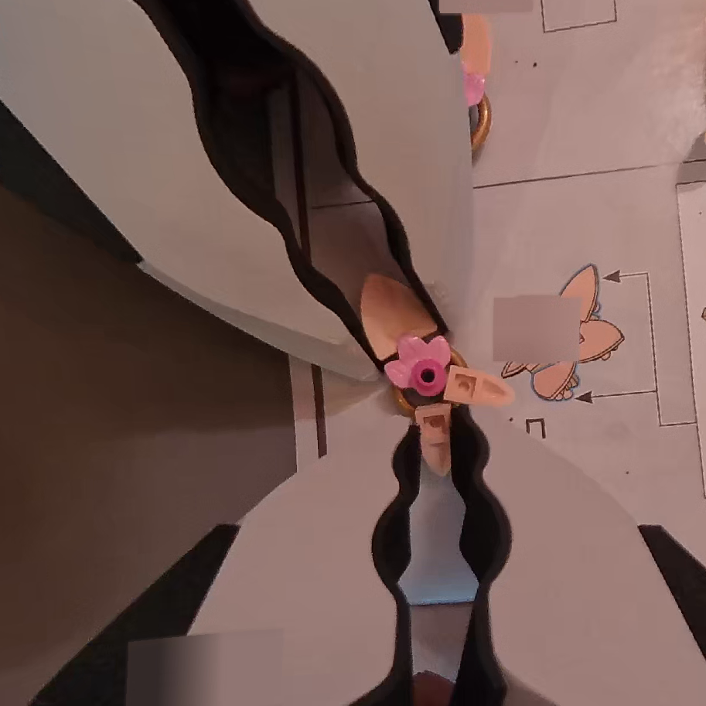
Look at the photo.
- Tell me how far into the scene the surface at (364, 147) sits, measured from the camera. Answer in centimetres. Return JSON.
- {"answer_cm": 12.3}
- Tell me how far into the scene the surface at (668, 313) sits, measured from the camera. Answer in centimetres. Return JSON.
- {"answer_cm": 14.2}
- Tell me how far into the scene the surface at (329, 356) sits, measured from the camera. Answer in centimetres. Return JSON.
- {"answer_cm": 14.2}
